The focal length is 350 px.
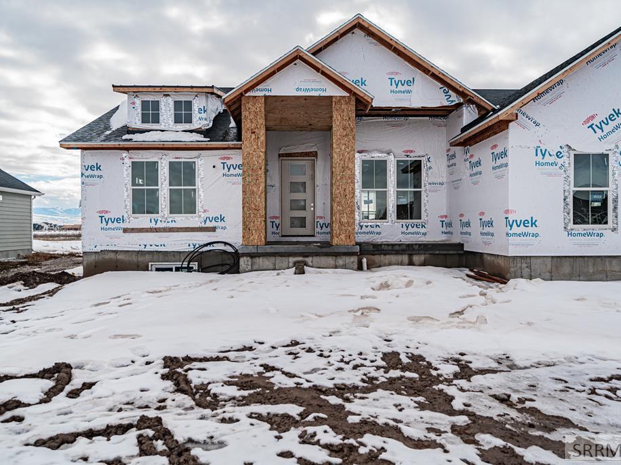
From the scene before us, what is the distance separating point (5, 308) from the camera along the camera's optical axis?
6.32 meters

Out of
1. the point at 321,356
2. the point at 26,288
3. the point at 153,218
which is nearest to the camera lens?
the point at 321,356

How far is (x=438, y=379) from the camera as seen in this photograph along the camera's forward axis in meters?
3.32

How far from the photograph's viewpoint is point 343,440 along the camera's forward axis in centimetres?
236

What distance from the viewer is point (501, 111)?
24.9 ft

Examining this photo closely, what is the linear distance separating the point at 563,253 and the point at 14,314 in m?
11.0

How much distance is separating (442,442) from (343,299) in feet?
12.7

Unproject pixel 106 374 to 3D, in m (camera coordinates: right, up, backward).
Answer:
(-1.94, -1.35, -3.34)

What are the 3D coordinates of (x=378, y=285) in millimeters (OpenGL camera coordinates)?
(1410, -1094, -7174)

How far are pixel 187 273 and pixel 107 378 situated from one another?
6.13 meters

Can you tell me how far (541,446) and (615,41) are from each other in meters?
9.44

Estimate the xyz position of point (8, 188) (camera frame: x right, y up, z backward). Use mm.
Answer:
(-14112, 2045, -16501)

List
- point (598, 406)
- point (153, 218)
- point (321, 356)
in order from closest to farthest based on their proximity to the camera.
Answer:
point (598, 406)
point (321, 356)
point (153, 218)

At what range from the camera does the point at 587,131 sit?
26.4 ft

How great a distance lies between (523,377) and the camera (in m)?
3.30

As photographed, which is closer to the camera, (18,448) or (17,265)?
(18,448)

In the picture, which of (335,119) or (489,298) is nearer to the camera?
(489,298)

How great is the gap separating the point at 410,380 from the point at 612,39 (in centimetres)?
904

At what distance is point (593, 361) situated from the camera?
3587mm

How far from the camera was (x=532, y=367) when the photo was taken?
11.5 feet

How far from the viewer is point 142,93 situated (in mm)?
10473

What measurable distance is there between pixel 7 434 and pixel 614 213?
1095cm
